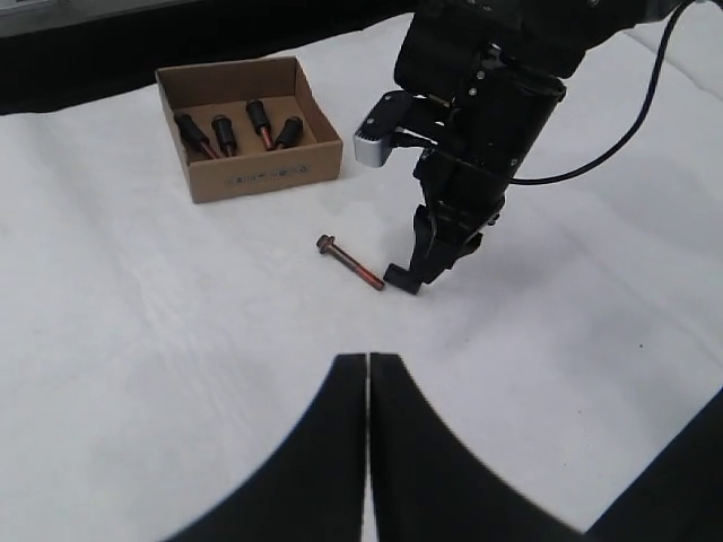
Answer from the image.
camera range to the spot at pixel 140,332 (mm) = 440
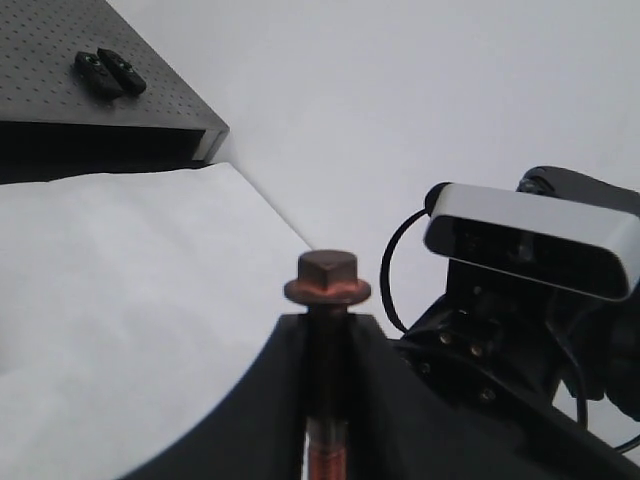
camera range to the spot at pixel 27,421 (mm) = 406
